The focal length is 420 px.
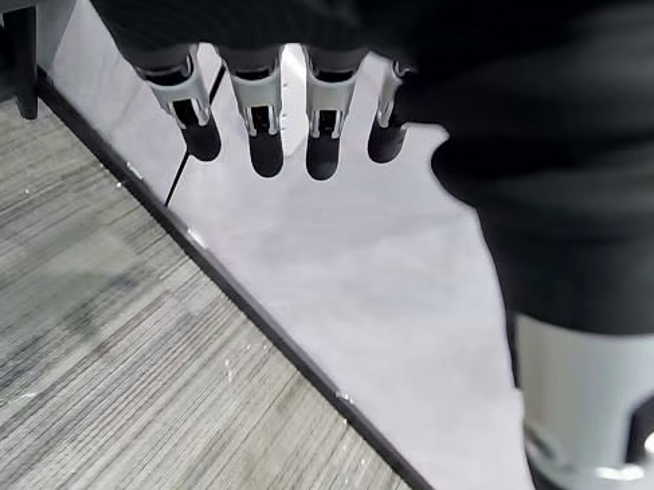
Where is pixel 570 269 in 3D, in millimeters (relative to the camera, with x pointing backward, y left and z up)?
(-65, -36, -4)

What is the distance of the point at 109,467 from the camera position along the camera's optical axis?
536 millimetres

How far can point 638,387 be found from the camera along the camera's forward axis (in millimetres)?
72

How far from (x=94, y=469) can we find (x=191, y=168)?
16.19 inches

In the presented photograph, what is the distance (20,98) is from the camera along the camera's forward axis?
62.5 cm

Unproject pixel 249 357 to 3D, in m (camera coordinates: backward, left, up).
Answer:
(-0.692, 0.130, -0.187)

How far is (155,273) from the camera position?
2.195 feet

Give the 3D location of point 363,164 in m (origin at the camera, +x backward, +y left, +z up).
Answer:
(-0.419, -0.035, 0.080)

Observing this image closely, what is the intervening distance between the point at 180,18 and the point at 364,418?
2.340 feet

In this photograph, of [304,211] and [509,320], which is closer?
[509,320]

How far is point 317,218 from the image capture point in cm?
49.7

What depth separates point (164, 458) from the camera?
572 mm

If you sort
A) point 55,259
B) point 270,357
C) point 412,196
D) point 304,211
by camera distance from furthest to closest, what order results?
point 270,357 → point 55,259 → point 304,211 → point 412,196

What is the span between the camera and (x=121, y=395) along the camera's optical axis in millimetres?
576

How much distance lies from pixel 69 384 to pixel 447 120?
0.64 meters

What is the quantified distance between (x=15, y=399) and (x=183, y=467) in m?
0.23

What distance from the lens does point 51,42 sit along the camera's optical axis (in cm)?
58.3

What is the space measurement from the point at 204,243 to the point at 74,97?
0.31m

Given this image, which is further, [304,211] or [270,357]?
[270,357]

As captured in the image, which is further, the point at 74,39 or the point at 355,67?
the point at 74,39

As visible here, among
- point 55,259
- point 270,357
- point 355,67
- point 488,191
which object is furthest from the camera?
point 270,357

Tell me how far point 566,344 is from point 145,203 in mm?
719

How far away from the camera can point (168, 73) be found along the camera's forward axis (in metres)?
0.12
